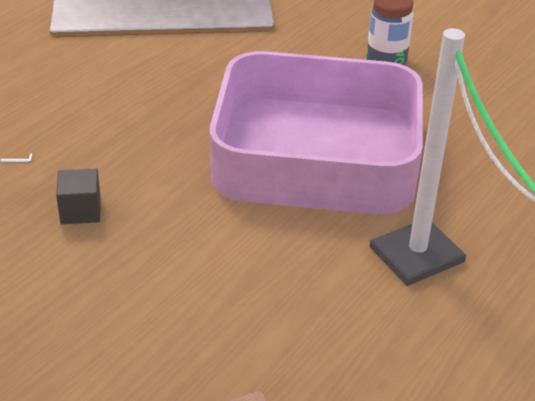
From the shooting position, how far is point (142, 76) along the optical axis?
142.7 cm

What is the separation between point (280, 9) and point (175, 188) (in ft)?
1.549

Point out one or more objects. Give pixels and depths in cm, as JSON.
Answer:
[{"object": "jar", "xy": [390, 31], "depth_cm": 140.5}, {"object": "block", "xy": [78, 196], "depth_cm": 115.4}]

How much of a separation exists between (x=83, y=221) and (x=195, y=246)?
14.0 centimetres

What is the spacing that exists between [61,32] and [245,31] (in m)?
0.279

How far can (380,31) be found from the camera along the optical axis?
1410 mm

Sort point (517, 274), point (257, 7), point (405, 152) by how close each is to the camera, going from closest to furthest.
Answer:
1. point (517, 274)
2. point (405, 152)
3. point (257, 7)

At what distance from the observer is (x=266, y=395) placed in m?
0.993

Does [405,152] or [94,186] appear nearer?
[94,186]

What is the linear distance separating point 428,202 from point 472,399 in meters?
0.221

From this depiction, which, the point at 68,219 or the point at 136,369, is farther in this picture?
the point at 68,219

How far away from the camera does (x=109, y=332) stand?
1.052 metres

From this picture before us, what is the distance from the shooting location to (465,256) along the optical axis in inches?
44.82

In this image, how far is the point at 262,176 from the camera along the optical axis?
1192mm

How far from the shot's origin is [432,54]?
1492 millimetres

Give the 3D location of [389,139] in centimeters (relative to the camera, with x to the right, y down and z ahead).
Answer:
(16.2, -8.1, 132.0)

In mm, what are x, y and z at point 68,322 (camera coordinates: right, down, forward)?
(-213, 131, 1061)

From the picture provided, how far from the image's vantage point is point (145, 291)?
1100mm
